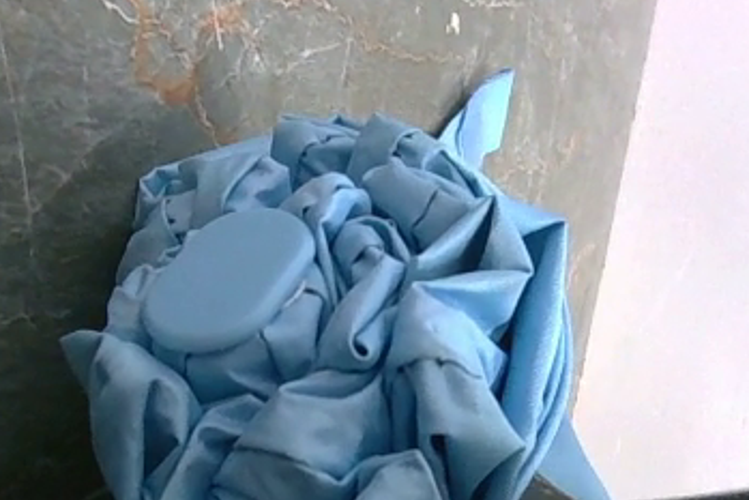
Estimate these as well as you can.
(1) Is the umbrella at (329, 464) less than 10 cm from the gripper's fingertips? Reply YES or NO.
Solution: YES
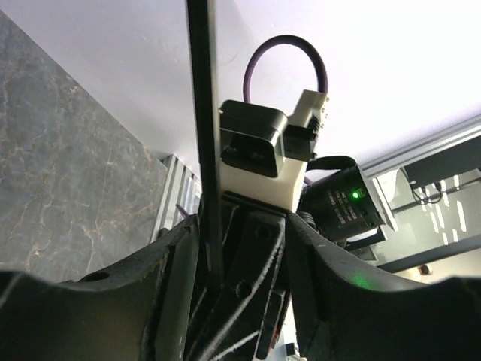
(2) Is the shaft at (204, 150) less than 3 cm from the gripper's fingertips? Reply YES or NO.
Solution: NO
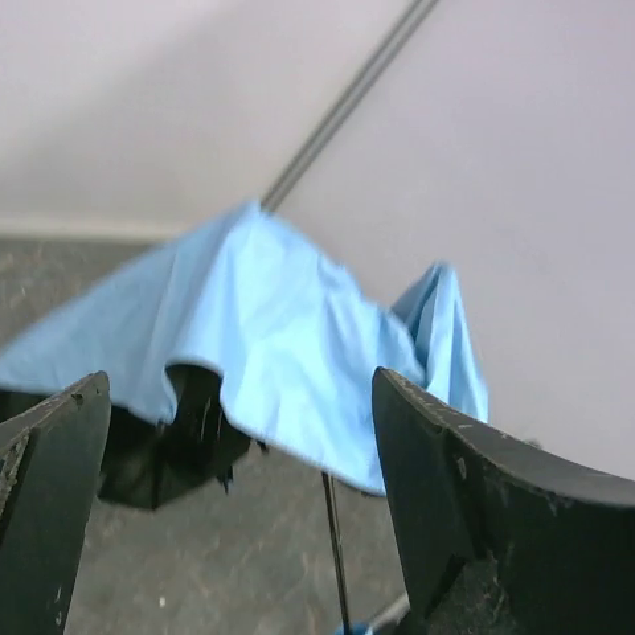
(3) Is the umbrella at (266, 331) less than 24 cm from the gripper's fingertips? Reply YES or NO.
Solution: YES
